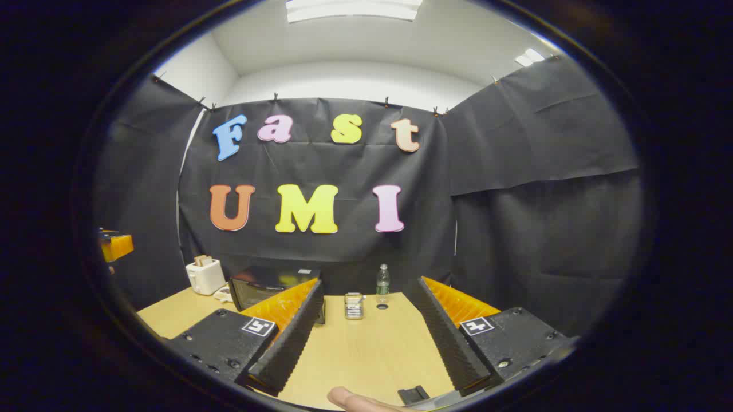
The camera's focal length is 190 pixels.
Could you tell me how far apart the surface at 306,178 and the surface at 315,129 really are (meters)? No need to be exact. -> 0.39 m.
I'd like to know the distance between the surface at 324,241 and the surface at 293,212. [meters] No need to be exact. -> 0.26 m.
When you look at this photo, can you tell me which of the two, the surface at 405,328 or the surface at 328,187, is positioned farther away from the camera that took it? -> The surface at 328,187.
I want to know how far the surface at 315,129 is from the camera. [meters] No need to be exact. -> 1.06 m.
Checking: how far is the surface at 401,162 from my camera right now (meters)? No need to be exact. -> 1.14 m.
